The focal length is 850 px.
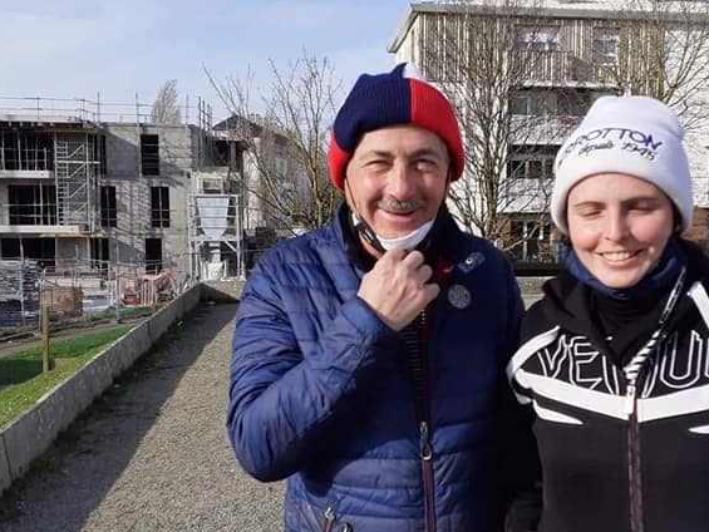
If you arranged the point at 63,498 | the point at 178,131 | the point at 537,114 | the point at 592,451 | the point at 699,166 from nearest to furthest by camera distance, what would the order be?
1. the point at 592,451
2. the point at 63,498
3. the point at 537,114
4. the point at 699,166
5. the point at 178,131

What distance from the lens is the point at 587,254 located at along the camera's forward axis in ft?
5.78

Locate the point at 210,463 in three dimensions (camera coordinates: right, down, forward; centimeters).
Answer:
(-118, 163, 712)

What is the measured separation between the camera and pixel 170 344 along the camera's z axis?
14.8 meters

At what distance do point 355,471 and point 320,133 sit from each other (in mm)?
27365

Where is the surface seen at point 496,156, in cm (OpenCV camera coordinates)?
(450, -348, 2697)

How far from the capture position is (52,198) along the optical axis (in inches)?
2075

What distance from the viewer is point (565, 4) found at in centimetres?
3786

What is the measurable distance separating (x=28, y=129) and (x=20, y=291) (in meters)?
30.8

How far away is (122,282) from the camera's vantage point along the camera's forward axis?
34414 millimetres

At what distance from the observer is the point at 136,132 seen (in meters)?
53.7

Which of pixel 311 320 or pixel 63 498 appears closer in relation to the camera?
pixel 311 320

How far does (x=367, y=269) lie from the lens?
6.49ft

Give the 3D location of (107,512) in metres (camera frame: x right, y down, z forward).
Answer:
(-1.67, 1.68, 5.91)

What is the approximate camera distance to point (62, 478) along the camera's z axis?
6690 mm

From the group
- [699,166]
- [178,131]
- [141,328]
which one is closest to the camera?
[141,328]

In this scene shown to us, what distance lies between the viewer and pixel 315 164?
89.9 ft

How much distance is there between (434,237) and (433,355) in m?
0.28

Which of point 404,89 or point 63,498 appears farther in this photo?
point 63,498

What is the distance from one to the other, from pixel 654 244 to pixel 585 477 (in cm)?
50

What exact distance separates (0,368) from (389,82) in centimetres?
1762

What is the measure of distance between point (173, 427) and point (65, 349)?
12.3m

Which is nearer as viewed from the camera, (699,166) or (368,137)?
(368,137)
